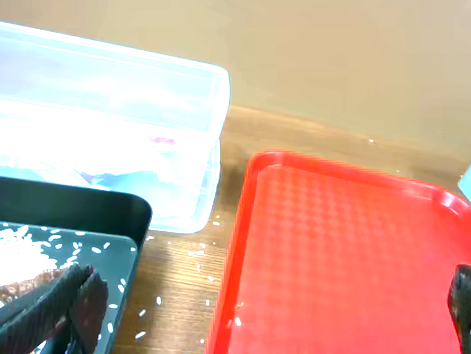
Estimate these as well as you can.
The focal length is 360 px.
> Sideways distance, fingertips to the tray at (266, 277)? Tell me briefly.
Just about 0.4 inches to the left.
